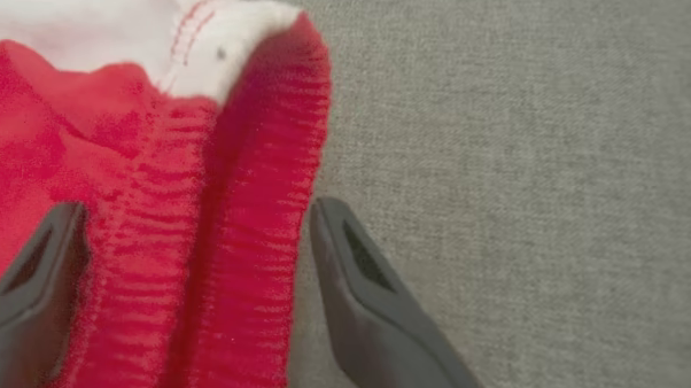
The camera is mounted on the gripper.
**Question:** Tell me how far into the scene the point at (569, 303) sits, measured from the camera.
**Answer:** 128 millimeters

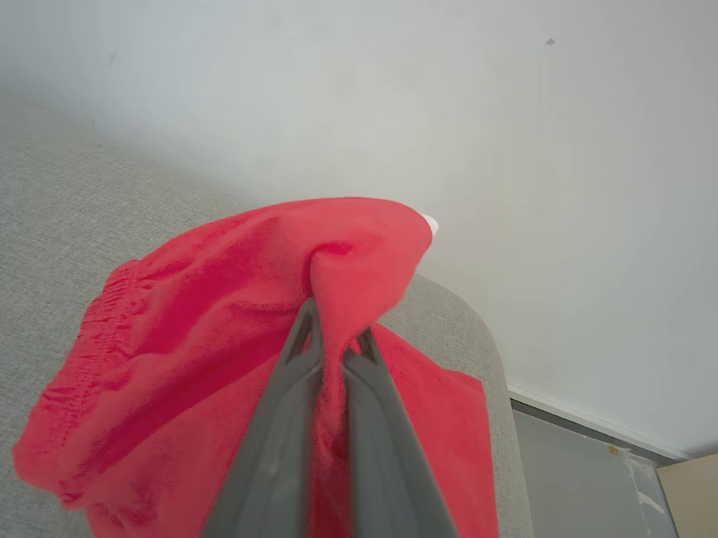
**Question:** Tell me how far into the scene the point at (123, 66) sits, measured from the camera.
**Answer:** 384 millimeters

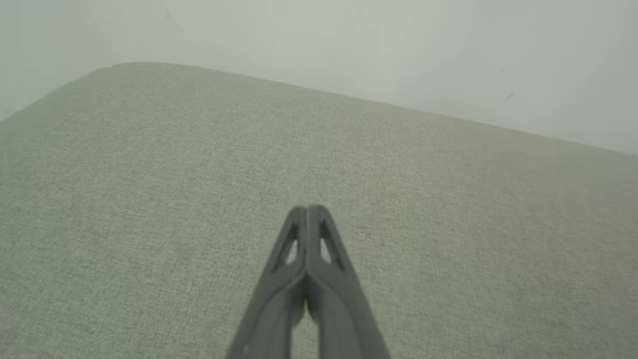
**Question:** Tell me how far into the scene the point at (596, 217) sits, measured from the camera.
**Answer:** 324 millimeters

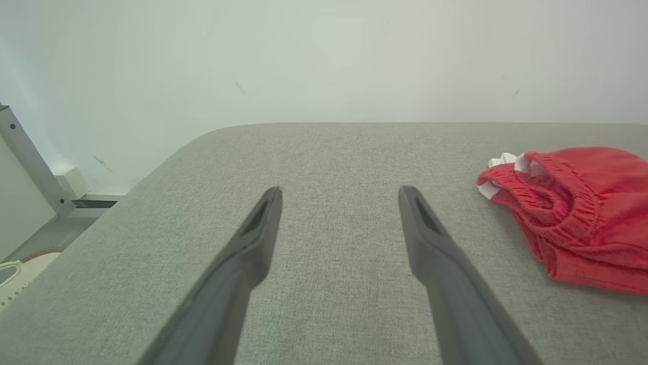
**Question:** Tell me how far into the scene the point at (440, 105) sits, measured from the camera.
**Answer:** 619 millimeters

